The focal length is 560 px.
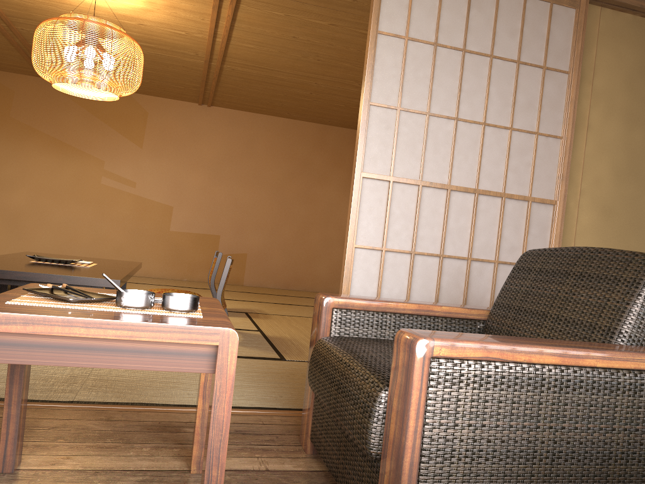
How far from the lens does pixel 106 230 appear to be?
7.62 m

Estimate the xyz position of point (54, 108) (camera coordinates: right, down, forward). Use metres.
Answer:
(-3.55, -1.92, 7.41)

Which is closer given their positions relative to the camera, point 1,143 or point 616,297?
point 616,297

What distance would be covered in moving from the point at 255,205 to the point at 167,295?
692 cm

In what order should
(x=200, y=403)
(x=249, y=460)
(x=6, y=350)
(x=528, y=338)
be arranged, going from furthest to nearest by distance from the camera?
(x=249, y=460)
(x=200, y=403)
(x=528, y=338)
(x=6, y=350)

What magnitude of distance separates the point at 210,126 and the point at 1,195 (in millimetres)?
2873

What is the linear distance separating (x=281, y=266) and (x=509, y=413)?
715cm

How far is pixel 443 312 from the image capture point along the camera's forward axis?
1.94 meters

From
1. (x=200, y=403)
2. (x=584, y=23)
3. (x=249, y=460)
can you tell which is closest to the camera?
(x=200, y=403)

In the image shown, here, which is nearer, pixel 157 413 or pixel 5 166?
pixel 157 413

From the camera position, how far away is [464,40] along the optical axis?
2.39m

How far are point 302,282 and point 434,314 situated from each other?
253 inches

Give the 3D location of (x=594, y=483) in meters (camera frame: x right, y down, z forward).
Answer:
(0.60, 0.50, 1.22)

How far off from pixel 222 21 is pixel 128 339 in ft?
14.0

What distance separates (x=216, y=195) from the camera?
7973 mm

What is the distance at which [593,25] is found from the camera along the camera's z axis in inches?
102

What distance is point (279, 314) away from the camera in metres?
5.35

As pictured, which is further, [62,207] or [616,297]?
[62,207]

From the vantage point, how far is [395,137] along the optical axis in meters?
2.33

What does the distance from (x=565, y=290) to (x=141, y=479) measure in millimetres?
1320

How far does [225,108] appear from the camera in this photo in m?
7.95

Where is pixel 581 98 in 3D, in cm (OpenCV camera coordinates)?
(120, -72, 259)

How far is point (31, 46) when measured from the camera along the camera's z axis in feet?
19.8
